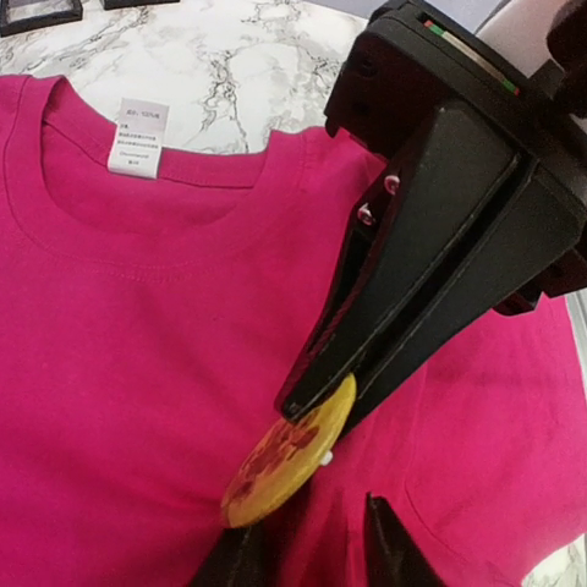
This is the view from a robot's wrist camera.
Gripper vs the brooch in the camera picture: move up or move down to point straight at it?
up
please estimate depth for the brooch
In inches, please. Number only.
3.3
